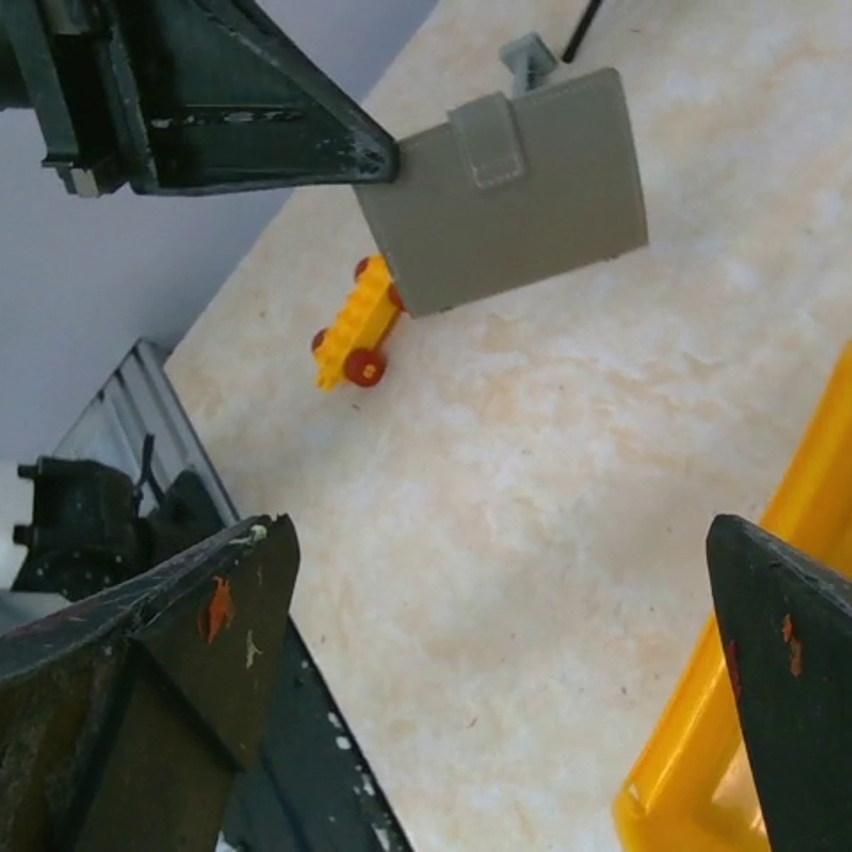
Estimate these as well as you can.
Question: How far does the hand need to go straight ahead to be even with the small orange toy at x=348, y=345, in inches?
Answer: 12.8 inches ahead.

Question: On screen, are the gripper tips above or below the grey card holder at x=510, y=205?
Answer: The gripper tips appear below the grey card holder at x=510, y=205 in the shot.

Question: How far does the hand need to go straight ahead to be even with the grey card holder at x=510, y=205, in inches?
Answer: 6.5 inches ahead.

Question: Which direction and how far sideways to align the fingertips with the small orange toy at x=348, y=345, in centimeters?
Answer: Around 11.4 centimeters left.

